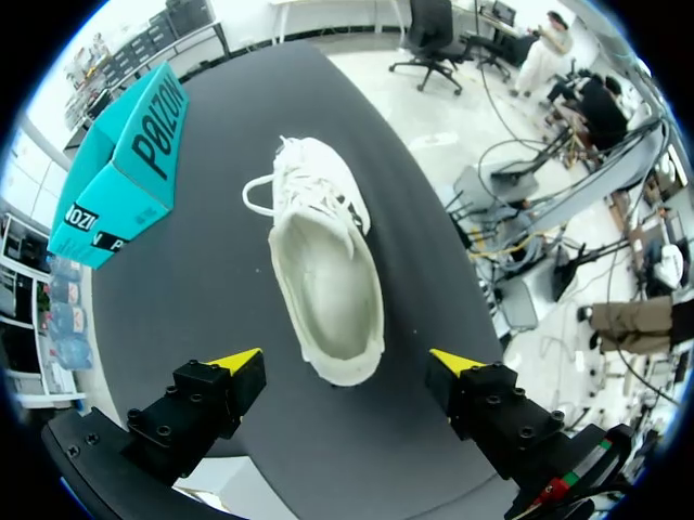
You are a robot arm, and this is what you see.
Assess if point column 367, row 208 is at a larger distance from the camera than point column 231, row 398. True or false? true
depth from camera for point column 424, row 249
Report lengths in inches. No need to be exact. about 11 inches
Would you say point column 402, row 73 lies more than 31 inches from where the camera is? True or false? true
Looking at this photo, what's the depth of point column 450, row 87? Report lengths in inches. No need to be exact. about 58 inches
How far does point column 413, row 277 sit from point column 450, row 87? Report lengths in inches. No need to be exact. about 88 inches
